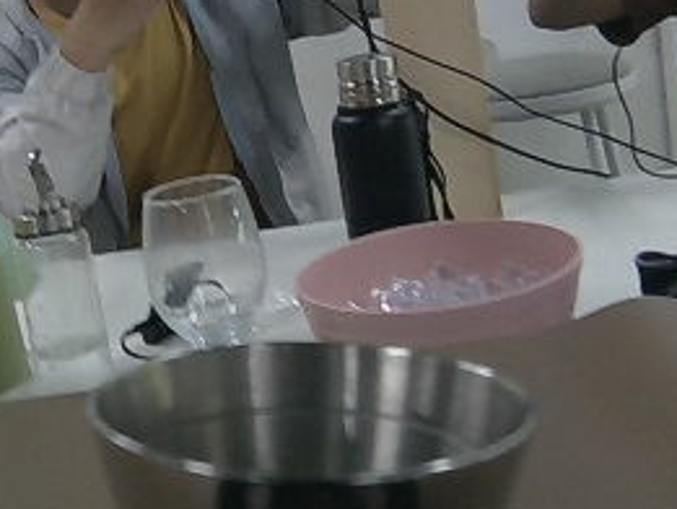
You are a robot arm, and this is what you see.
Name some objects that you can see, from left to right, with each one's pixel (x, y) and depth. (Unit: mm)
1. clear wine glass: [203, 253]; 738 mm
2. black thermos bottle: [377, 133]; 960 mm
3. pink bowl: [488, 279]; 886 mm

